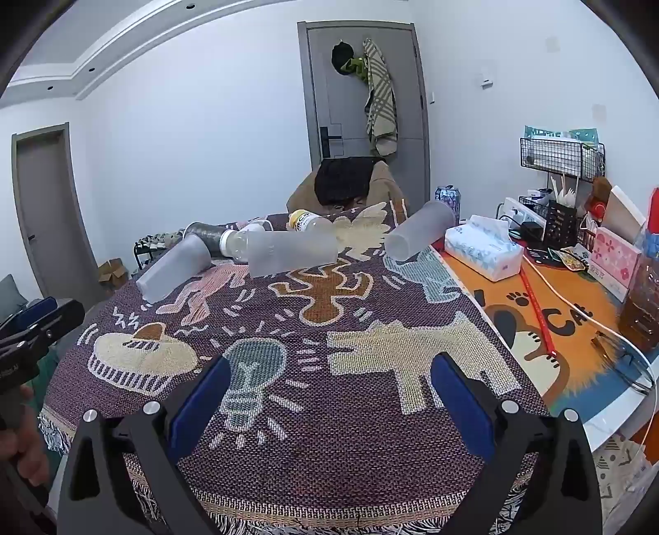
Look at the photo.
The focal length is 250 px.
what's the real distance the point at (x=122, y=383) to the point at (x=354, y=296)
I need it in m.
0.348 meters
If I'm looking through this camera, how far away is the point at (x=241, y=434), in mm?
183 millimeters
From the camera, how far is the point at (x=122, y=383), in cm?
22.2 centimeters
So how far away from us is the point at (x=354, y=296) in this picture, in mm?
360 millimeters
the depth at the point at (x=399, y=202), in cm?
63.7 centimeters
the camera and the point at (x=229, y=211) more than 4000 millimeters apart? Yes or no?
no
